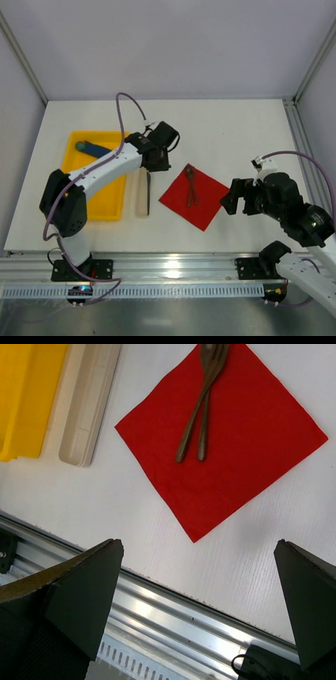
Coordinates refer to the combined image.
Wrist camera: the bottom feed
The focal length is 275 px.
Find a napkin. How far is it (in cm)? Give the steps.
Pixel: (238, 456)
Edge pixels: (149, 479), (278, 380)
Size in pixels = sqrt((278 - 149)^2 + (479 - 380)^2) = 163 px
Physical size: about 20.0 cm
Depth = focal length * physical size / size in pixels = 275 * 20.0 / 163 = 33.7 cm
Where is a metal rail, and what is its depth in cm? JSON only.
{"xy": [188, 617], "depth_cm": 35.2}
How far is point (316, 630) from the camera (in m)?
0.098
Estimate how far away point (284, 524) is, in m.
0.309
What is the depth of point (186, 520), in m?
0.351
